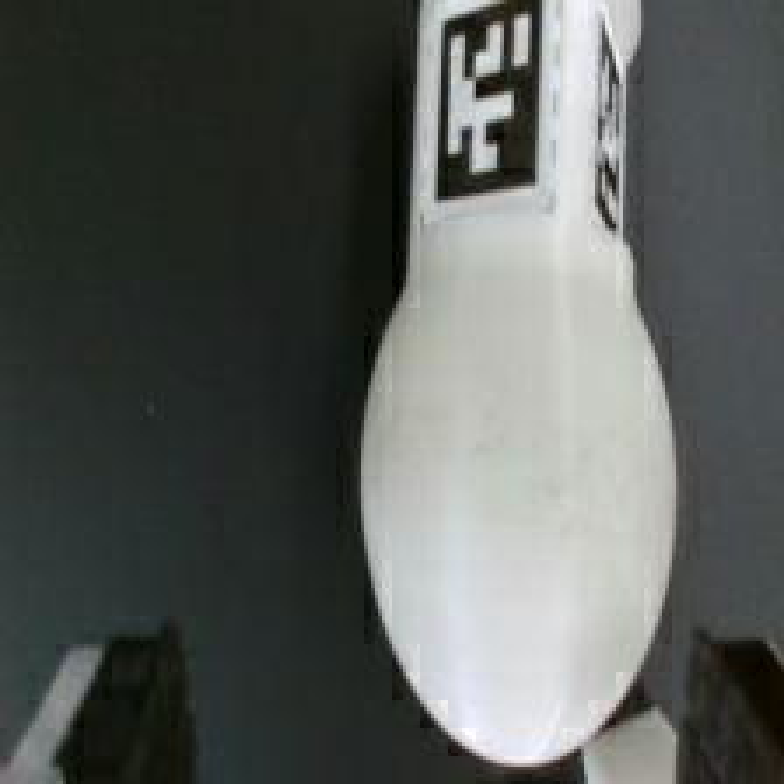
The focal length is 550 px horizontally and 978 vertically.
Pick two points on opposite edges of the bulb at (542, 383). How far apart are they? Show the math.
Physical size ≈ 5.0 cm
Edges: (372, 383), (659, 383)
Size in the image = 659 - 372 = 287 px
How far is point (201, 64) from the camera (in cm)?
13.9
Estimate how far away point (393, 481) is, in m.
0.09
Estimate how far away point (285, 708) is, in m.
0.14
